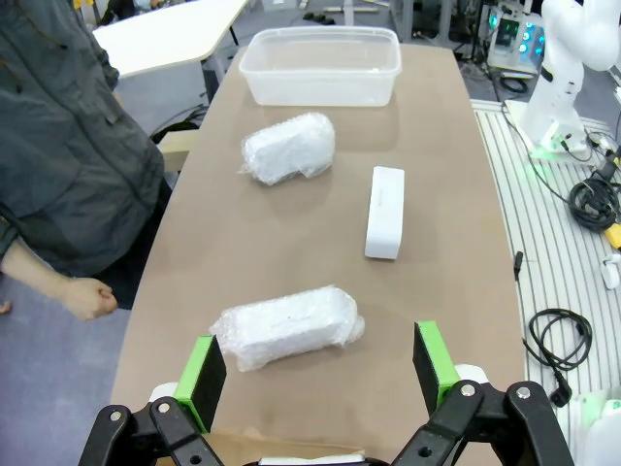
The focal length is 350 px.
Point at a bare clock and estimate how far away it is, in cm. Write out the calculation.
Location: (385, 210)
Edge pixels: (369, 211), (403, 215)
Size in pixels = √((403 − 369)² + (215 − 211)²) = 34 px
Real size ≈ 4.7 cm
Distance = focal length × real size / size in pixels = 350 × 4.7 / 34 = 48.4 cm
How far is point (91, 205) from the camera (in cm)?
55.9
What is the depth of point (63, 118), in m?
0.457
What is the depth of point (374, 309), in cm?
48.4
